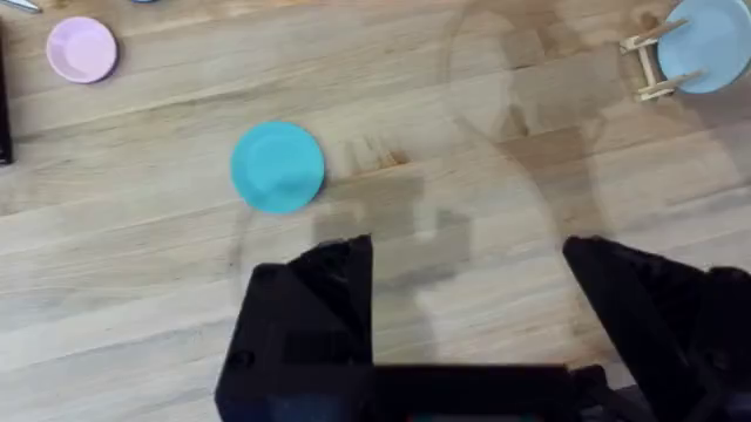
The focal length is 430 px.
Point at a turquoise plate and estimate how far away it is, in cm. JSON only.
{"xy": [277, 167], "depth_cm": 53.8}
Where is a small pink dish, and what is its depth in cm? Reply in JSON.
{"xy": [82, 49], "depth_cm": 52.2}
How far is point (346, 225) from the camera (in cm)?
54.9
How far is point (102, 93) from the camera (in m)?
0.529
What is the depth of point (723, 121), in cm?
58.2
